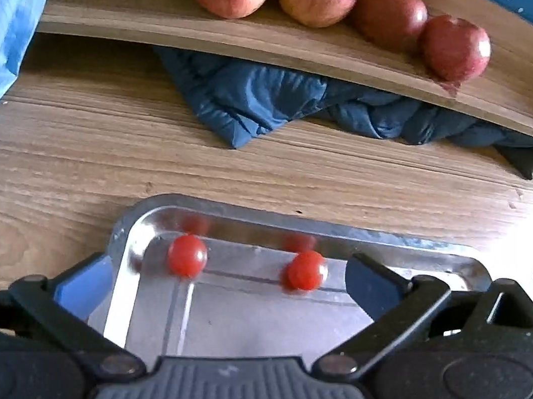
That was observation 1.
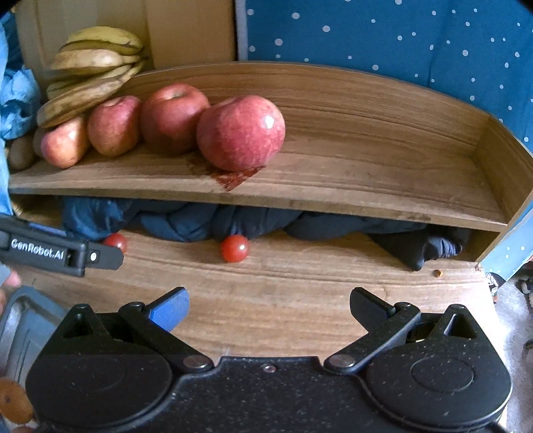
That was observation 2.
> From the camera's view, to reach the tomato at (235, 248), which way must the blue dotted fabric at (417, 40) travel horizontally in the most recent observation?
Left
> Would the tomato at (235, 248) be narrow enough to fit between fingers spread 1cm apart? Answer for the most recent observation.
No
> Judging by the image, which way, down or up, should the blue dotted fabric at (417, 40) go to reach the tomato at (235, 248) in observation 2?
Down
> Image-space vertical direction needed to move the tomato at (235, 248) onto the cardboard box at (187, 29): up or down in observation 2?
Up
